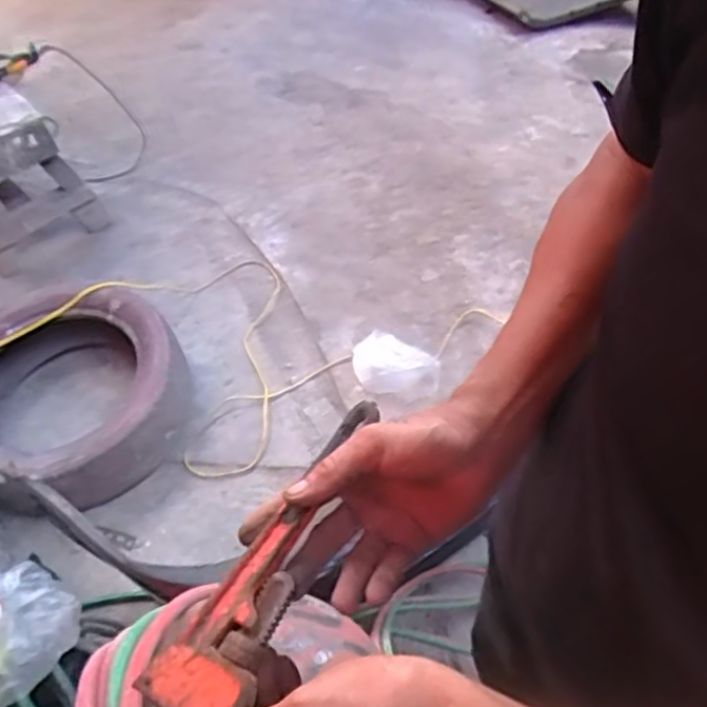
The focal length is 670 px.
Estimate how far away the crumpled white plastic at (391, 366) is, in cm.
160.9
